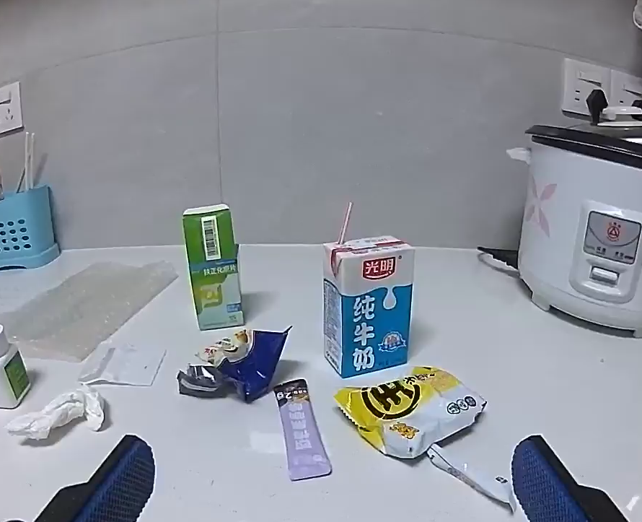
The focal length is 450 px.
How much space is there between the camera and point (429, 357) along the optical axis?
393 millimetres

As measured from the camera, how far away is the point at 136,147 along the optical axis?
2.156 feet

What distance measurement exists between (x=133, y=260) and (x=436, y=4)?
1.943 feet

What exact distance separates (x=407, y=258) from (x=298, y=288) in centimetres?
21.8

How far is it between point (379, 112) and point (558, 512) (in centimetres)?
60.8

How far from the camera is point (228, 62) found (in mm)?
606

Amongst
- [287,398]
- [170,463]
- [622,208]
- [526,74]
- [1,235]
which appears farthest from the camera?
[1,235]

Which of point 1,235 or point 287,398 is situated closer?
point 287,398

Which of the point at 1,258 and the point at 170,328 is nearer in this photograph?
the point at 170,328

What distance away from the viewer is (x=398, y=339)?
37.2 cm

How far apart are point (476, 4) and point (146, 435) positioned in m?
0.670

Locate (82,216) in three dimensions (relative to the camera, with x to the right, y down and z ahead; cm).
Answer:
(-41.8, -8.8, 70.2)

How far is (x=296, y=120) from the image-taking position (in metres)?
0.631

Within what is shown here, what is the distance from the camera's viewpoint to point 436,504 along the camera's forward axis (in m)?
0.235

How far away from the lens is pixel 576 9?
0.528m

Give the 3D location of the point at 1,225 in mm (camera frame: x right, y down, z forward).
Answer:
(-555, -81, 627)

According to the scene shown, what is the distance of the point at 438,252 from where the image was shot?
0.666 meters

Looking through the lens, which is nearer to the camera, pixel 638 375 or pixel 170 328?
pixel 638 375

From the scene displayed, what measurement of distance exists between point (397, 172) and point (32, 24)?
2.271 ft

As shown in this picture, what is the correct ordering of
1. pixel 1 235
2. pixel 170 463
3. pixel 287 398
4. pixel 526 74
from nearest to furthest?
pixel 170 463 < pixel 287 398 < pixel 526 74 < pixel 1 235

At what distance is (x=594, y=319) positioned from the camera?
0.416 meters

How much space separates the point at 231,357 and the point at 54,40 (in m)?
0.659

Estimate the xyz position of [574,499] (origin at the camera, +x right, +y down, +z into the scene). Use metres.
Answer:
(0.052, 0.047, 0.070)
